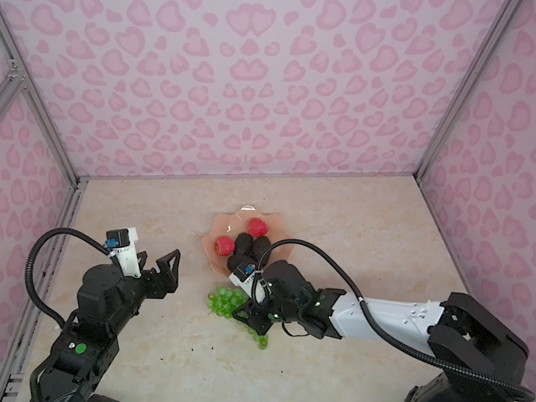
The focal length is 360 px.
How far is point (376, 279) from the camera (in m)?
0.99
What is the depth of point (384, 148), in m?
1.18
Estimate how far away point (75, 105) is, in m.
1.06
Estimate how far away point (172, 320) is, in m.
0.92
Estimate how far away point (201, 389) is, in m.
0.82
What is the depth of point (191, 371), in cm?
84.0
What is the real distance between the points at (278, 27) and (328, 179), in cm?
53.0
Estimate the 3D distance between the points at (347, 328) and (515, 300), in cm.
57.2
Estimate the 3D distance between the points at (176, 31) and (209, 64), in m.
0.12
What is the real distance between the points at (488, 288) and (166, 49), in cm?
105.8
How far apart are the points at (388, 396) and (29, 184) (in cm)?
106.1
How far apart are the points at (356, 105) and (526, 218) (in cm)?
50.7
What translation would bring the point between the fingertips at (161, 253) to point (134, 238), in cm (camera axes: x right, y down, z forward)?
-3.2, -3.7, -9.3
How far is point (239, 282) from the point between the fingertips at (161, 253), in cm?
17.7
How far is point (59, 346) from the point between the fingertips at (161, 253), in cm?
26.7
